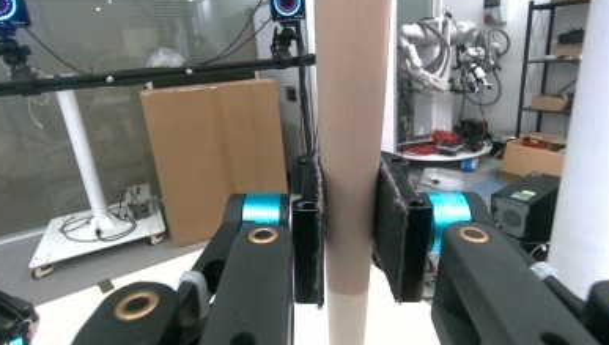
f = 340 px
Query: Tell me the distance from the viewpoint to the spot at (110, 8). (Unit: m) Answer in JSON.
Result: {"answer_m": 2.17}
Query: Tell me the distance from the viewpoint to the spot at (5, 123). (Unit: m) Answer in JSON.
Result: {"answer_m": 2.10}
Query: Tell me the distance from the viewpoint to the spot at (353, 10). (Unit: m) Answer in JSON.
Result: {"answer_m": 0.07}
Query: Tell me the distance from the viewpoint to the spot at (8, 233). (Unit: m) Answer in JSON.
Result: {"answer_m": 2.21}
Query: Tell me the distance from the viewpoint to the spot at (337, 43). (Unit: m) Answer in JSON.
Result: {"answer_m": 0.08}
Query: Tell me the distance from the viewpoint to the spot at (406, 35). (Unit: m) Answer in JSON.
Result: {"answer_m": 2.55}
